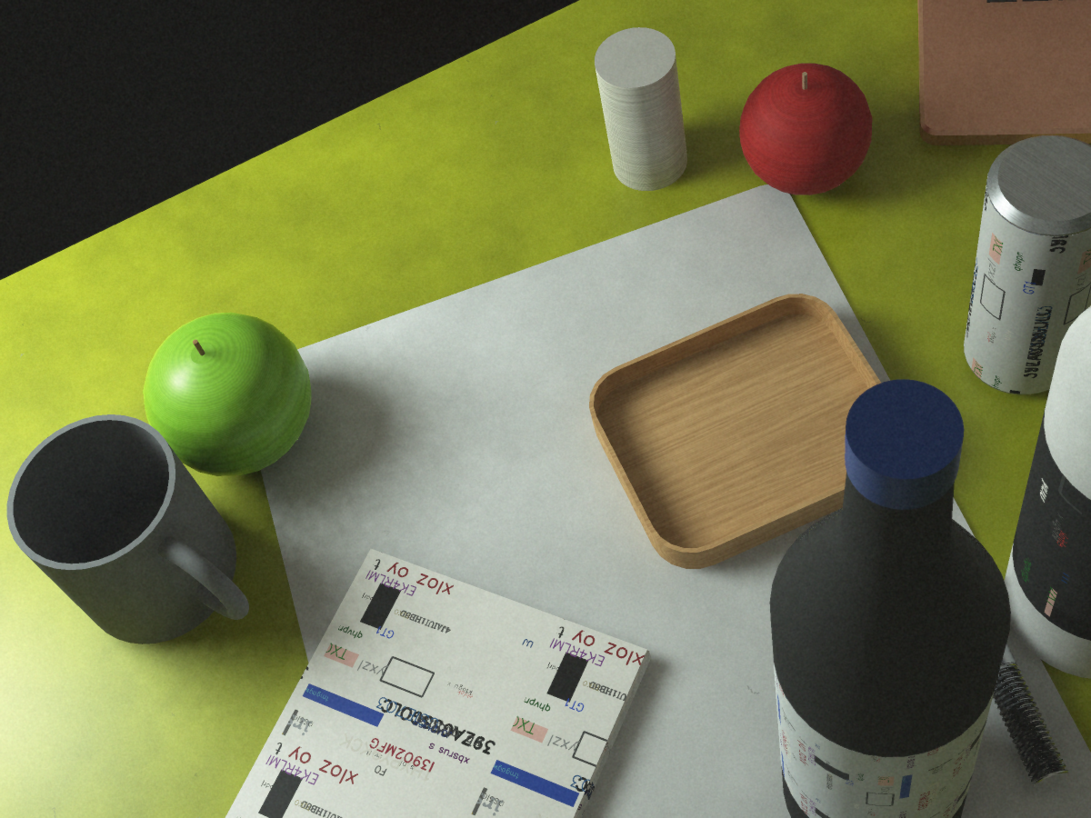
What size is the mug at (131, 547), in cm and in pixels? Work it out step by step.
True span ≈ 11.3 cm
Opposite edges: (50, 436), (191, 629)
Span in pixels = sqrt((191 - 50)^2 + (629 - 436)^2) = 239 px
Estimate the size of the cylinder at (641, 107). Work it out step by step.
True span ≈ 9.0 cm
Opposite edges: (630, 28), (653, 190)
Span in pixels = sqrt((653 - 630)^2 + (190 - 28)^2) = 164 px
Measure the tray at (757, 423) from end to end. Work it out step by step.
True span ≈ 13.4 cm
Opposite edges: (621, 485), (874, 372)
Span in pixels = sqrt((874 - 621)^2 + (485 - 372)^2) = 277 px
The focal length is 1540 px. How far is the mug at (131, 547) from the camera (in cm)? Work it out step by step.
Distance from the camera = focal length * true span / span in pixels = 1540 * 11.3 / 239 = 72.8 cm
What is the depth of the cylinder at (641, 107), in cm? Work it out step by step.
Distance from the camera = focal length * true span / span in pixels = 1540 * 9.0 / 164 = 84.5 cm
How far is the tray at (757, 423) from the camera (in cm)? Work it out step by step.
Distance from the camera = focal length * true span / span in pixels = 1540 * 13.4 / 277 = 74.5 cm
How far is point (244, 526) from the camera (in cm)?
76.8
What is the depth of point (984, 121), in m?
0.813
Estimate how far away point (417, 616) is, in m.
0.716
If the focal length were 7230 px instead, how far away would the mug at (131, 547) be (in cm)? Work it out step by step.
Distance from the camera = focal length * true span / span in pixels = 7230 * 11.3 / 239 = 341.8 cm
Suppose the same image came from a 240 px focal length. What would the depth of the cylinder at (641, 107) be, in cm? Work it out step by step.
Distance from the camera = focal length * true span / span in pixels = 240 * 9.0 / 164 = 13.2 cm
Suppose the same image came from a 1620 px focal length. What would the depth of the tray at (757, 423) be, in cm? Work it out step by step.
Distance from the camera = focal length * true span / span in pixels = 1620 * 13.4 / 277 = 78.4 cm
